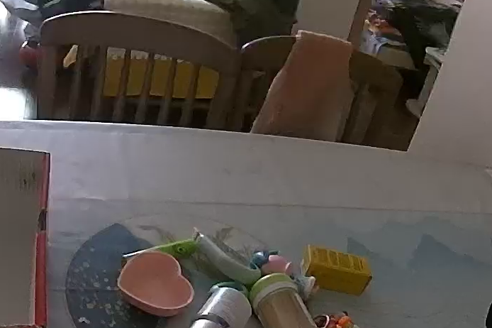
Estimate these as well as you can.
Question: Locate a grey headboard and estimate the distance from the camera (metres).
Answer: This image doesn't seem to have a grey headboard in it.

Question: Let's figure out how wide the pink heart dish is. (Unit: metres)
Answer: 0.075m

